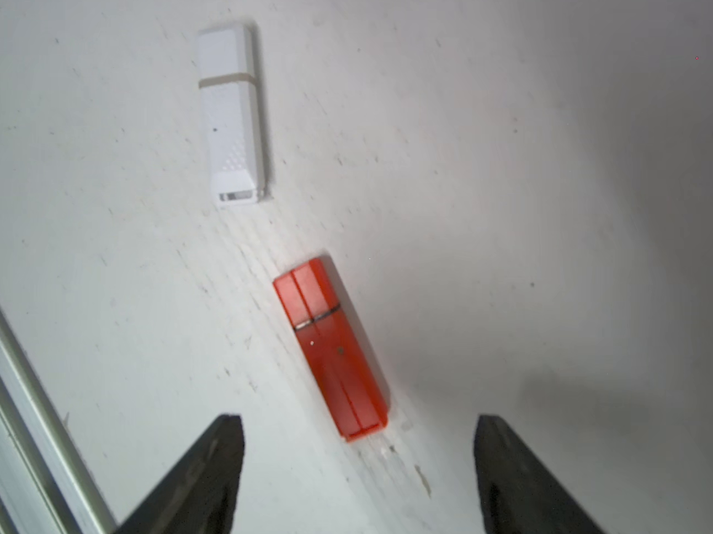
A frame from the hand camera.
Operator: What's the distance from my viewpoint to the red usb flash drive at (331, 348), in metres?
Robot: roughly 0.117 m
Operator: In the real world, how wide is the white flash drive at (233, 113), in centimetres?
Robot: roughly 1.9 cm
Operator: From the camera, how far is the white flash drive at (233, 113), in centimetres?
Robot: roughly 11.8 cm
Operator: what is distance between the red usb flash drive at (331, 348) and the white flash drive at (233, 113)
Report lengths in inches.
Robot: roughly 3.0 in
